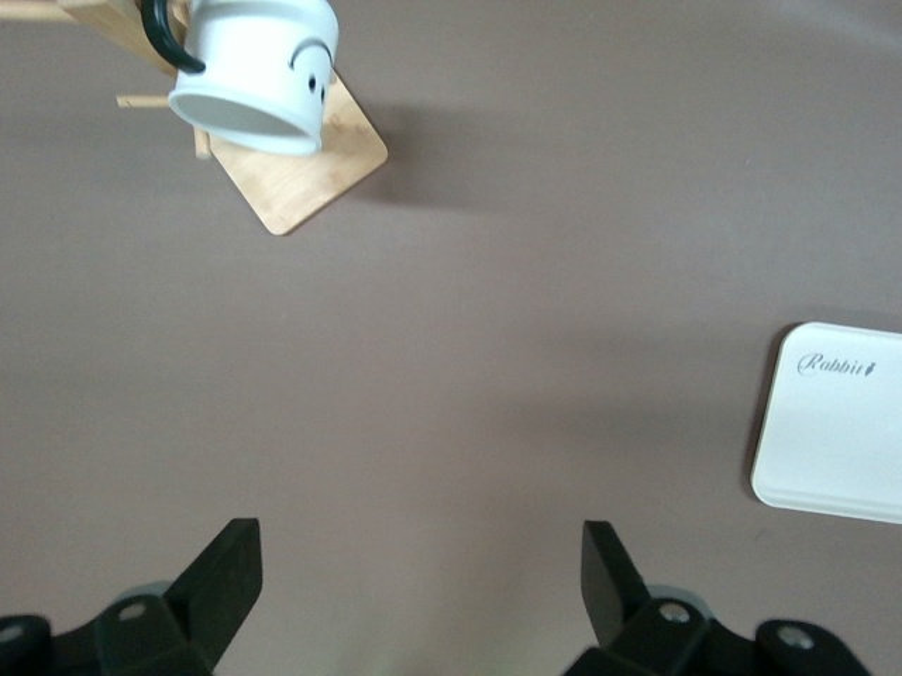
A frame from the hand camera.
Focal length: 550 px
how far is the hand from the cup seen at 255,62 at the finger tips
Use metres. -> 0.291 metres
how far is the hand from the black handle seen at 186,62 at the finger tips
Use metres. -> 0.295 metres
